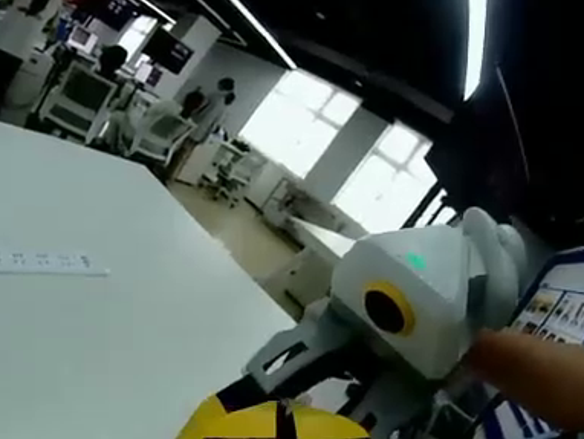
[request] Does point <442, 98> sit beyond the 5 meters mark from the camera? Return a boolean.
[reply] false
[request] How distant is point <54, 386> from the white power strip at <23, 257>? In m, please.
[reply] About 0.22 meters.
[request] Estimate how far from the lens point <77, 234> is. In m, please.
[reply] Looks like 0.50 meters.
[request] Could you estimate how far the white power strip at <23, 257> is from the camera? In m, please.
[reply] Its depth is about 0.36 meters.
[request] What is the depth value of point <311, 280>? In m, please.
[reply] About 3.13 meters.
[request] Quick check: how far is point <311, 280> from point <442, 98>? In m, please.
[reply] It comes to 2.92 meters.
